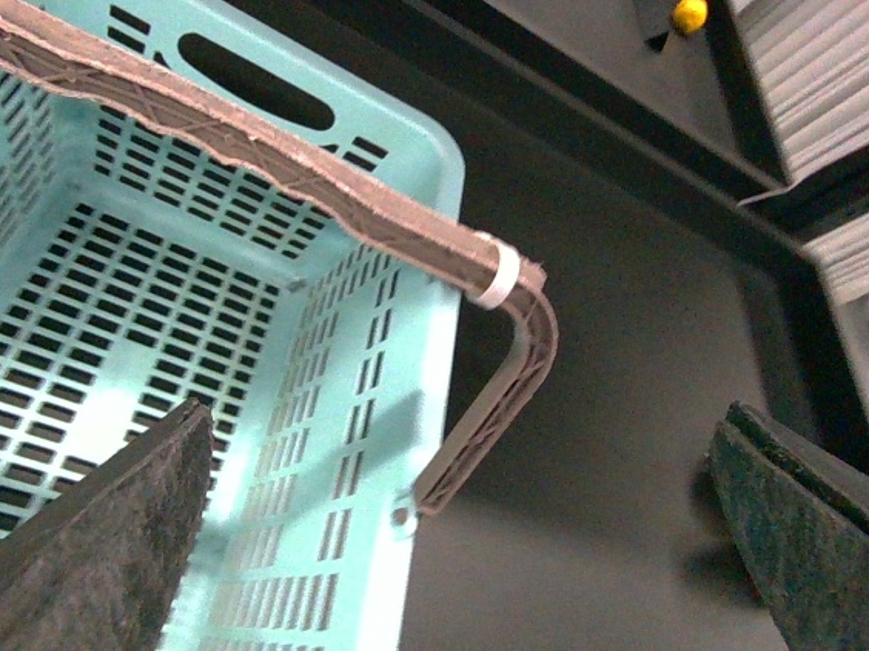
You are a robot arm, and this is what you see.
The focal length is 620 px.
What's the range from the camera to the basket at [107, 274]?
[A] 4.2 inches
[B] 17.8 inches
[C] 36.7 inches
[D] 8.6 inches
B
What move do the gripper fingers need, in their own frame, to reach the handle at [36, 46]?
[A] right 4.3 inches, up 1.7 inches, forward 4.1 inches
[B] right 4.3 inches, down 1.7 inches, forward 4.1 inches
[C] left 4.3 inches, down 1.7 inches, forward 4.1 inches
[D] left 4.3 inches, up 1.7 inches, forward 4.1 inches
D
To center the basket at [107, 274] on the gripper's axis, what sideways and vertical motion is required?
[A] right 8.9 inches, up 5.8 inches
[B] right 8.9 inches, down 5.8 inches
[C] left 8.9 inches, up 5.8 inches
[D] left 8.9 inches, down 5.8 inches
D
